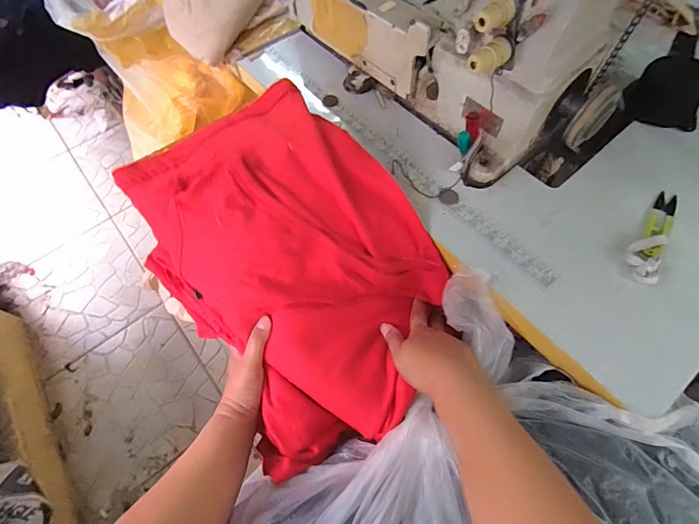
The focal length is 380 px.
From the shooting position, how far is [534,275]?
417mm

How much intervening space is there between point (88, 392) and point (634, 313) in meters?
1.29

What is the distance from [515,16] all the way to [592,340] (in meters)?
0.31

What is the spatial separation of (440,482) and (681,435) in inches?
9.36

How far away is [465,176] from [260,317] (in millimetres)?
304

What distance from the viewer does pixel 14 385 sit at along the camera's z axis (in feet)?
3.36

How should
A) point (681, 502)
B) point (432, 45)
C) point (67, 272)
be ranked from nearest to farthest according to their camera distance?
1. point (681, 502)
2. point (432, 45)
3. point (67, 272)

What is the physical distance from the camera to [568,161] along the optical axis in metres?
0.46

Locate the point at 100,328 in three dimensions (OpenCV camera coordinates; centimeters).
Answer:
(-77.5, 20.9, 118.5)

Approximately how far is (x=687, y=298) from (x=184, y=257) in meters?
0.52

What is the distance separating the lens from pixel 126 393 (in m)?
1.09

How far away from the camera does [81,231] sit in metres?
1.33

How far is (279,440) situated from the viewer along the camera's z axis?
0.39 metres

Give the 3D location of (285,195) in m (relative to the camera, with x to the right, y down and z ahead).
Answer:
(-0.066, -0.068, 0.391)

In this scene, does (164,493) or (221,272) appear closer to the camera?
(164,493)

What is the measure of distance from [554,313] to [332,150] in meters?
0.29

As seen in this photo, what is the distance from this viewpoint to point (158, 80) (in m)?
0.91

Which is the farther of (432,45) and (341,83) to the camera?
(341,83)

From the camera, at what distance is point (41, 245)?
1.30m

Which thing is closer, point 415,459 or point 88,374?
point 415,459

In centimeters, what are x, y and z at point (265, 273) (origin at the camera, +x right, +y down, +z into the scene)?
(-8.8, 1.3, 39.8)

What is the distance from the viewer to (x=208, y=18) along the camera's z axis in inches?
22.95

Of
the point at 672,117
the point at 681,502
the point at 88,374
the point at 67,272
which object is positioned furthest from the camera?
the point at 67,272
